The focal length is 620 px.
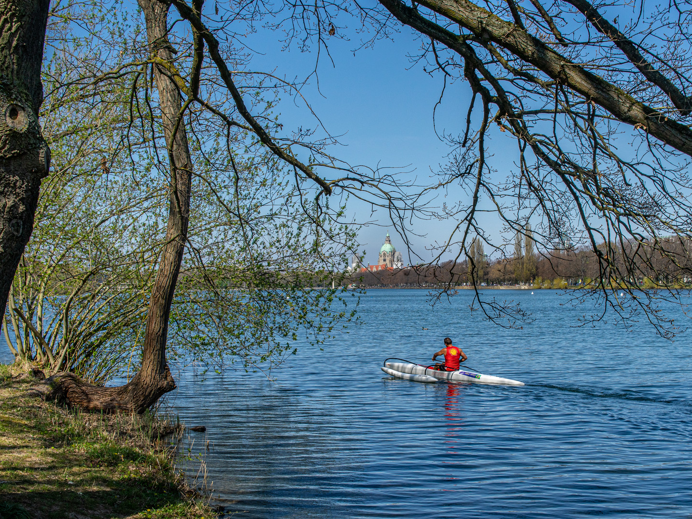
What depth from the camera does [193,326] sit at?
10392mm

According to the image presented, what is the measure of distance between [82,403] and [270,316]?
10.2 ft

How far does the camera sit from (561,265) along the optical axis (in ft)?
20.9

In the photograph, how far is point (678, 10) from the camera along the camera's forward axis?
4.98 m

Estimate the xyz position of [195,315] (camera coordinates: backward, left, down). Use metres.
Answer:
(-10.51, 2.56, 0.96)

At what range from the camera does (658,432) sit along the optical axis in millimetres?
12092

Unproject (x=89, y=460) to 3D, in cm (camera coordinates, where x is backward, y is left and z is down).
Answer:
(-654, 271, 213)

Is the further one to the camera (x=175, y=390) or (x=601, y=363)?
(x=601, y=363)

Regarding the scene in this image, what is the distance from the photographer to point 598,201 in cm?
480

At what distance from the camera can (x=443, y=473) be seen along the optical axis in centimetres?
948

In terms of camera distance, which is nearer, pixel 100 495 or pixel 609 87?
pixel 609 87

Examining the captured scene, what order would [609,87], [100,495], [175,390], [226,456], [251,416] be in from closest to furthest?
[609,87], [100,495], [226,456], [251,416], [175,390]

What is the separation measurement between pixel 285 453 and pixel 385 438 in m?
2.19

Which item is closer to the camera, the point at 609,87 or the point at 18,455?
the point at 609,87

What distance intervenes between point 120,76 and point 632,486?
8.47 metres

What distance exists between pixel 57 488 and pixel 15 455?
1.02 m

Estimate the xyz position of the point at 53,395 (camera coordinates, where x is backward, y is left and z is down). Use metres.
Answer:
(-8.91, 4.22, 1.96)

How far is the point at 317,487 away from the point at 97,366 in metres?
5.63

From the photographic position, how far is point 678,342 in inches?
1165

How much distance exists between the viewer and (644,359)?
77.0 ft

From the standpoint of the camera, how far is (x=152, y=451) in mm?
7809

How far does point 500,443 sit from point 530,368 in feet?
35.5

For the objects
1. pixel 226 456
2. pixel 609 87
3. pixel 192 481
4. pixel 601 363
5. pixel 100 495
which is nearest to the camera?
pixel 609 87
